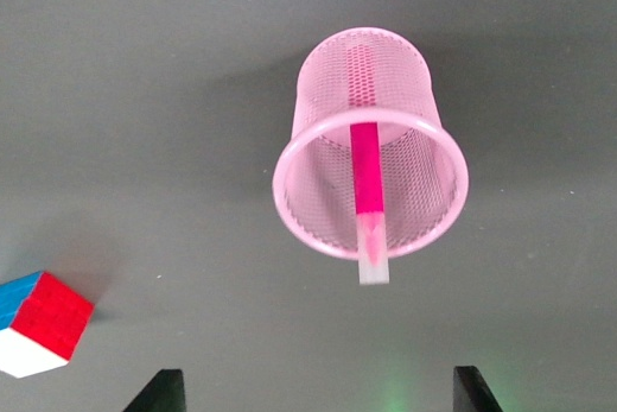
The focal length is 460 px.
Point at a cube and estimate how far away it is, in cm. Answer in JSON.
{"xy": [26, 331], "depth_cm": 36.6}
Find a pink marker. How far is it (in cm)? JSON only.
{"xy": [363, 134], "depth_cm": 23.1}
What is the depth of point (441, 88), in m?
0.279
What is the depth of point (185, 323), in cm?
45.2
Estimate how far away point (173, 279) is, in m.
0.404
